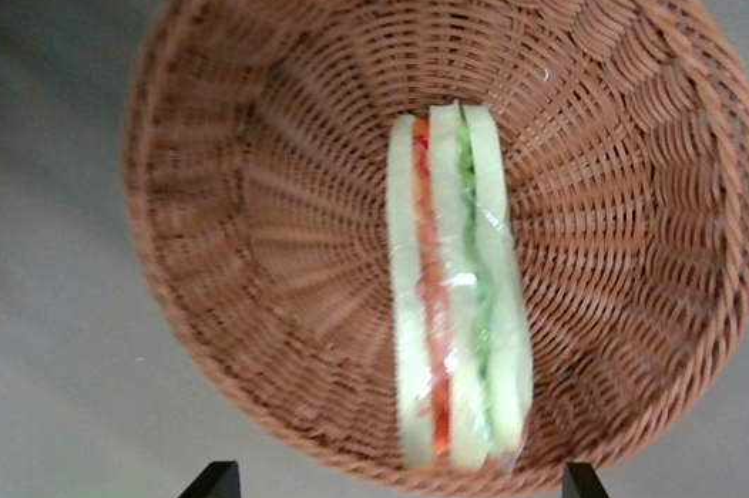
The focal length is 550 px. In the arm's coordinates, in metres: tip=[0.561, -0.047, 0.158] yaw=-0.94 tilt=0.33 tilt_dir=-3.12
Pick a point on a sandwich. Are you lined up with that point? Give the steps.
Sandwich: at (457, 330)
Going straight down, the gripper lands at: (437, 381)
Offset right in the image ~ 0.006 m
Offset up in the image ~ 0.015 m
Image right, in the arm's axes = (cos(yaw), sin(yaw)) = (cos(-0.94), sin(-0.94)) = (0.590, -0.808)
Image up, in the arm's axes = (-sin(yaw), cos(yaw)) = (0.808, 0.590)
Move = offset right * image right + offset up * image up = 0.006 * (0.590, -0.808) + 0.015 * (0.808, 0.590) = (0.016, 0.004) m
New position = tip + move = (0.561, -0.047) + (0.016, 0.004) = (0.577, -0.043) m
Length of the move = sqrt(0.016**2 + 0.004**2) = 0.016 m
Lined up (within 0.02 m)? 0.016 < 0.02, so yes
